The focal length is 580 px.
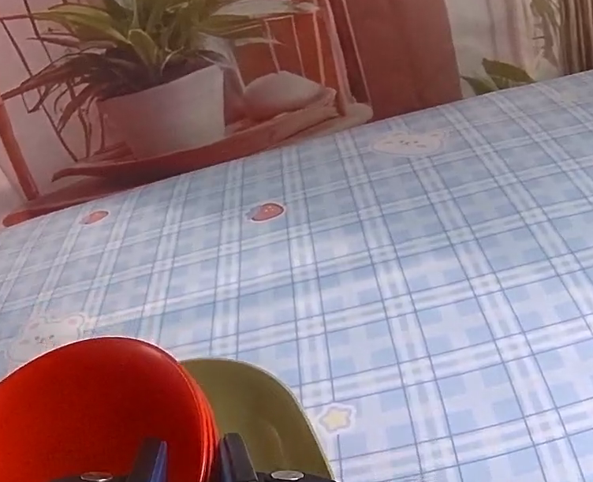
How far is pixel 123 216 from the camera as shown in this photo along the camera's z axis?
20.90 inches

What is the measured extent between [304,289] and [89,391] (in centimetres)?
20.7

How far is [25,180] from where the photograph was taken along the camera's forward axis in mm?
686

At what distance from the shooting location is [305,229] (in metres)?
0.430

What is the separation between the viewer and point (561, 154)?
1.400 feet

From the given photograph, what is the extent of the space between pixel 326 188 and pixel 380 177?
0.044 m

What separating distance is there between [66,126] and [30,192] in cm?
11.0

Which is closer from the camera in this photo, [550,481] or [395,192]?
[550,481]

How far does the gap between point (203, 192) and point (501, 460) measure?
36.6 cm

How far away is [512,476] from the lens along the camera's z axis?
0.230 m

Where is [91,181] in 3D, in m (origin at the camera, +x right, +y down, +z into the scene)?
(-0.249, -0.077, 0.693)

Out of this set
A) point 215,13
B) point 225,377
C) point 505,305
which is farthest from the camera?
point 215,13

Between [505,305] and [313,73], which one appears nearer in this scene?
[505,305]

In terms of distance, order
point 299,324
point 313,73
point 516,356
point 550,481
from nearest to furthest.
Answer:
1. point 550,481
2. point 516,356
3. point 299,324
4. point 313,73

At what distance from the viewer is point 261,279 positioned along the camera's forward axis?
392mm

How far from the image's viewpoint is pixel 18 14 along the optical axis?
568mm

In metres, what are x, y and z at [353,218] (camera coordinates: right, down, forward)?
(0.041, -0.017, 0.425)

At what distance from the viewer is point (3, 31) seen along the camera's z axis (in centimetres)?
57.5

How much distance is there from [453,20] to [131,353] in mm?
593

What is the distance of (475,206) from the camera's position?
1.310ft

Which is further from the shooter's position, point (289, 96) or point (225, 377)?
point (289, 96)

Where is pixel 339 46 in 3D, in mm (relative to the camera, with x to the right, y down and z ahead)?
(54, -219, 646)

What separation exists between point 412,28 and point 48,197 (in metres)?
0.489
